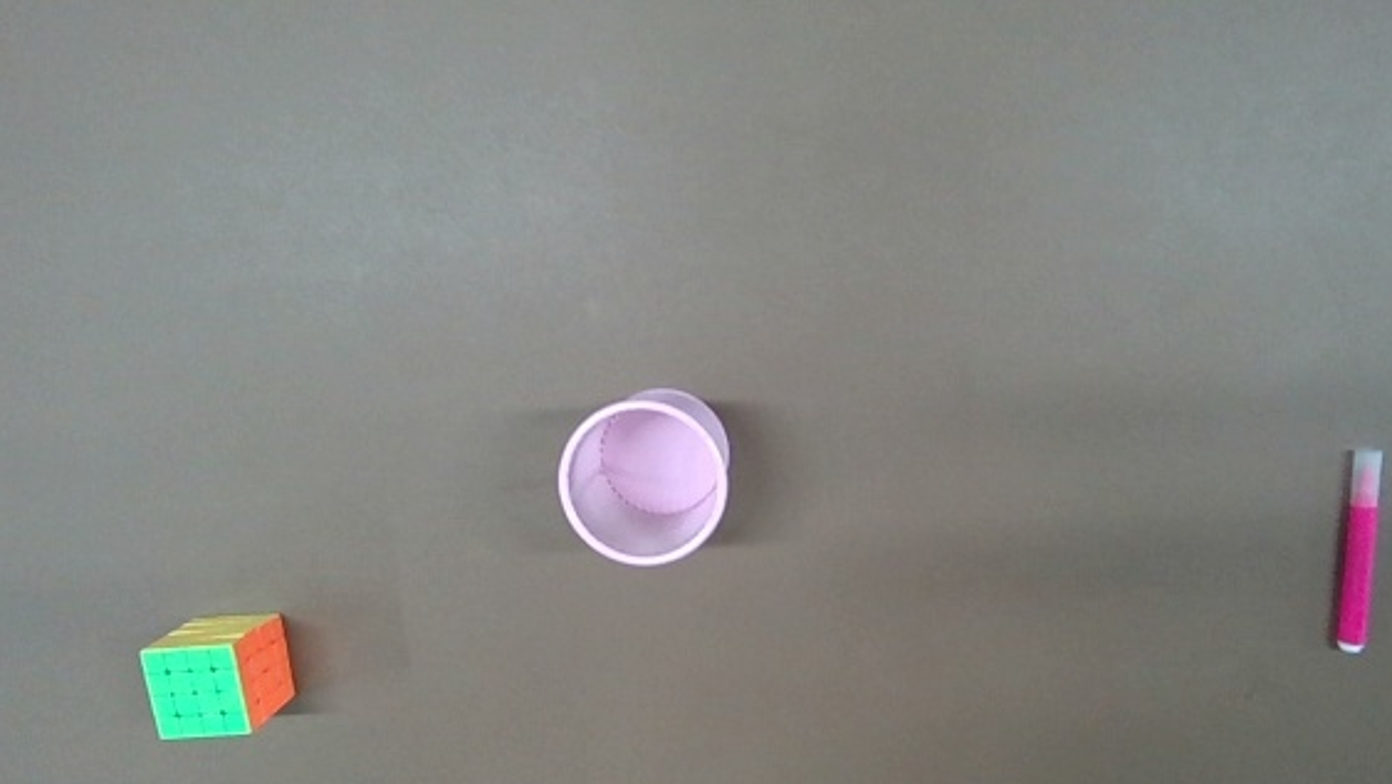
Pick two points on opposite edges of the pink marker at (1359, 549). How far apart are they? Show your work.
True size ≈ 13.2 cm
Opposite edges: (1350, 652), (1369, 447)
Size in the image = sqrt((1369 - 1350)^2 + (652 - 447)^2) = 206 px
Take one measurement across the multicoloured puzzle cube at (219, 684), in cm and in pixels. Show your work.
True size ≈ 7.5 cm
Opposite edges: (210, 619), (226, 734)
Size in the image = sqrt((226 - 210)^2 + (734 - 619)^2) = 116 px
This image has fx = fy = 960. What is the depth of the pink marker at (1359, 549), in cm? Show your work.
Depth = focal length * true size / size in the image = 960 * 13.2 / 206 = 61.5 cm
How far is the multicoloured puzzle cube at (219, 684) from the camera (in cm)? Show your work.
Depth = focal length * true size / size in the image = 960 * 7.5 / 116 = 62.1 cm
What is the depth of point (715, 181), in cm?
57.2
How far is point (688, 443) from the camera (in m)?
0.597
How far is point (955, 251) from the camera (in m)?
0.578
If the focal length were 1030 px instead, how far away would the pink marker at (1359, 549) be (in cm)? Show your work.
Depth = focal length * true size / size in the image = 1030 * 13.2 / 206 = 66.0 cm
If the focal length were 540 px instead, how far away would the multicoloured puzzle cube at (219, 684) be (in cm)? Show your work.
Depth = focal length * true size / size in the image = 540 * 7.5 / 116 = 34.9 cm
